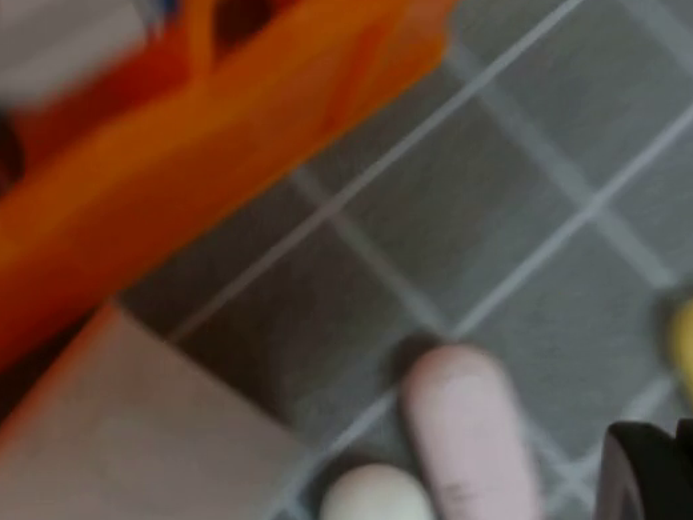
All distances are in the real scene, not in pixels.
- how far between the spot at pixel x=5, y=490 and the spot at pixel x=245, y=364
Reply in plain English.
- Measured point to point, the spot at pixel x=5, y=490 and the spot at pixel x=245, y=364 are 73 mm apart.
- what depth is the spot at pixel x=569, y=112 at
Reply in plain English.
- The spot at pixel x=569, y=112 is at a depth of 228 mm.
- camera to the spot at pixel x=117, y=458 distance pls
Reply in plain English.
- Measured from the camera, the spot at pixel x=117, y=458 is 137 mm away.
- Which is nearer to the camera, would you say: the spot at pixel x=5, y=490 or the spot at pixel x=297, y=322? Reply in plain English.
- Depth-wise, of the spot at pixel x=5, y=490 and the spot at pixel x=297, y=322, the nearer is the spot at pixel x=5, y=490.
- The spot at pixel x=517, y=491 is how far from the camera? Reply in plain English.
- In this image, the depth of the spot at pixel x=517, y=491 is roughly 185 mm.
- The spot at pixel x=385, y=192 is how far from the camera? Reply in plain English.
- The picture puts the spot at pixel x=385, y=192 at a depth of 215 mm.
